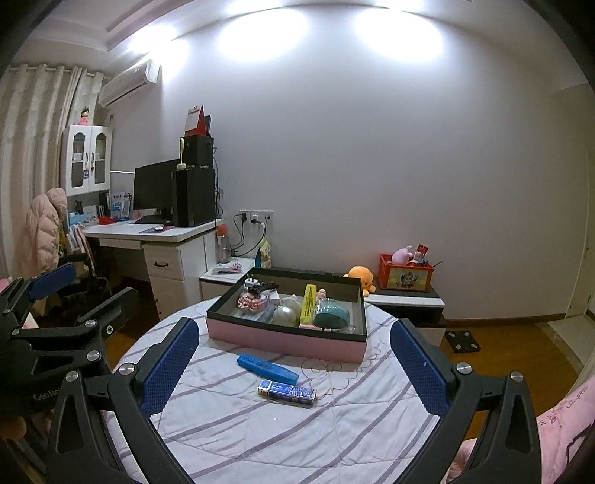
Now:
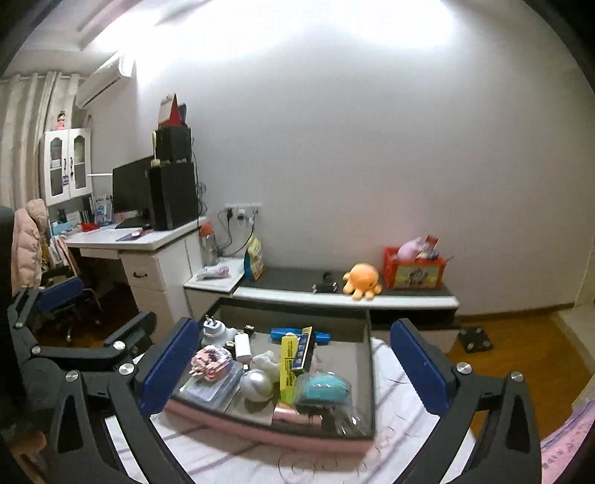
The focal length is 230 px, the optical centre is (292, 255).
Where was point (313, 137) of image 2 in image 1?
[321, 155]
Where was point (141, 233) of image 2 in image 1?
[164, 228]
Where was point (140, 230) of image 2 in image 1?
[161, 225]
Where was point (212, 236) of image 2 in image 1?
[227, 237]
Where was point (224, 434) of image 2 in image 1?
[260, 349]
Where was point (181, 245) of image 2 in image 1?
[200, 241]
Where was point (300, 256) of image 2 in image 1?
[305, 259]
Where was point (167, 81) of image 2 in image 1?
[191, 92]
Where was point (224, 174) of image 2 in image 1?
[241, 182]
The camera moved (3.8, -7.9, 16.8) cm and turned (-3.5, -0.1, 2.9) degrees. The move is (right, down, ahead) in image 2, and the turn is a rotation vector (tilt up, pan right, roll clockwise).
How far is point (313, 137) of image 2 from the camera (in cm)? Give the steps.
Same point in image 1: (321, 155)
Lens distortion: too large to triangulate
Depth ≈ 112.2 cm
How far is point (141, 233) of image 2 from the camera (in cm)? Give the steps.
Same point in image 1: (164, 228)
Lens distortion: too large to triangulate
Depth ≈ 106.4 cm
